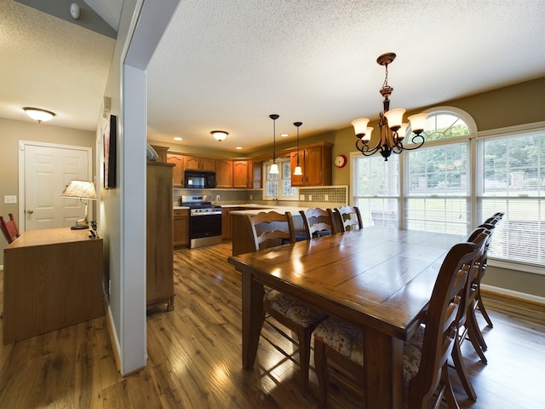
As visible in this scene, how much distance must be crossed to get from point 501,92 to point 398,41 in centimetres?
189

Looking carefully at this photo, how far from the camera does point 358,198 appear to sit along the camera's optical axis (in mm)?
4117

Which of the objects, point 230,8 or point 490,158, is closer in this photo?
point 230,8

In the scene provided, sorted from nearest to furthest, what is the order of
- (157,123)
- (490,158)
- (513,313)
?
1. (513,313)
2. (490,158)
3. (157,123)

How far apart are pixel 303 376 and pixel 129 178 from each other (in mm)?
1623

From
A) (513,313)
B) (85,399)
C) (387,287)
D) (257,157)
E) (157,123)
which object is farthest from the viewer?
(257,157)

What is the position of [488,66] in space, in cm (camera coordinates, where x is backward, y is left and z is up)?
(-222, -213, 137)

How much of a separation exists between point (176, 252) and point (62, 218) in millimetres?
2042

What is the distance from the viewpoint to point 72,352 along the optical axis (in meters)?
1.70

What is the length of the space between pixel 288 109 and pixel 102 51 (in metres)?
2.21

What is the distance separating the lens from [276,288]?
3.99 ft

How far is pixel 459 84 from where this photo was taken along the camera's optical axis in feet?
8.49

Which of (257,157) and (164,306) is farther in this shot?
(257,157)

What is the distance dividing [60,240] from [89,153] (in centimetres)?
285

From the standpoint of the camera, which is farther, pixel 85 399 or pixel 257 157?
pixel 257 157

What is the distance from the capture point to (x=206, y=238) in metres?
5.17

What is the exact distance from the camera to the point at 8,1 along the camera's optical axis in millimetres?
1418

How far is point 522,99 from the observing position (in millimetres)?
2559

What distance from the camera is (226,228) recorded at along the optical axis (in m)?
5.64

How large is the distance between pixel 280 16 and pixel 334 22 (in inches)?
15.8

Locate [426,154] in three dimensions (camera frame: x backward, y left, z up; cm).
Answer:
(-332, -227, 74)

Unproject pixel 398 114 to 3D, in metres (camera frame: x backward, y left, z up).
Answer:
(-1.87, -1.04, 0.75)

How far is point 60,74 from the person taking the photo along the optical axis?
2.28 m
